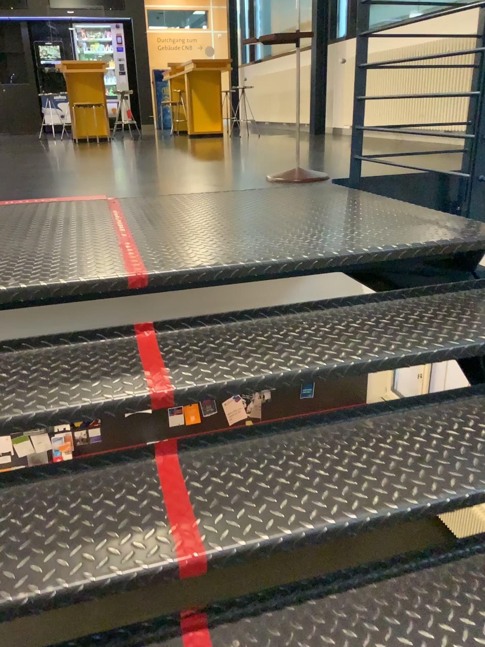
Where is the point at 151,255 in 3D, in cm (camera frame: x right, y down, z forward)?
(-25, -17, 151)

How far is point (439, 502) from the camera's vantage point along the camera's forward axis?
1.06m

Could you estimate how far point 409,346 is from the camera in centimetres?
131

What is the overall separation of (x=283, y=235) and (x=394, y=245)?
1.12ft

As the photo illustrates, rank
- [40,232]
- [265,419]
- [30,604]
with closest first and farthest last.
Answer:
1. [30,604]
2. [265,419]
3. [40,232]

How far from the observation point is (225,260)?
144cm

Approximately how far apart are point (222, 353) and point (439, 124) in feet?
5.39

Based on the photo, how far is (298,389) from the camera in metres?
1.24

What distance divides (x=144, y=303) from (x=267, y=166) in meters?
1.25

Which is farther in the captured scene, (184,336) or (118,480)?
(184,336)

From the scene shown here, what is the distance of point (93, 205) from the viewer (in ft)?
7.19

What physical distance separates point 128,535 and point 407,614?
1.77 feet

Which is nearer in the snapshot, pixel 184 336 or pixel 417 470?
pixel 417 470

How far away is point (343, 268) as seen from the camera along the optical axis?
5.15ft

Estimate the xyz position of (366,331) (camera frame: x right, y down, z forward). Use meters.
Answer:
(0.32, 0.04, 1.38)

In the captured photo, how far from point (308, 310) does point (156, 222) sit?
2.27 ft

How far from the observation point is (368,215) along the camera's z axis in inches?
75.3

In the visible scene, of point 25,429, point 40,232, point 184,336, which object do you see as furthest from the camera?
point 40,232

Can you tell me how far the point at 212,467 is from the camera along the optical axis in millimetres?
1152

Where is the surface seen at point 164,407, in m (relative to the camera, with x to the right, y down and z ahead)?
(-0.16, 0.19, 1.14)

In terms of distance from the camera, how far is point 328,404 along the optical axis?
1.30 meters

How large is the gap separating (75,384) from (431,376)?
34.1 inches

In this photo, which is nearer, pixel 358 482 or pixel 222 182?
pixel 358 482
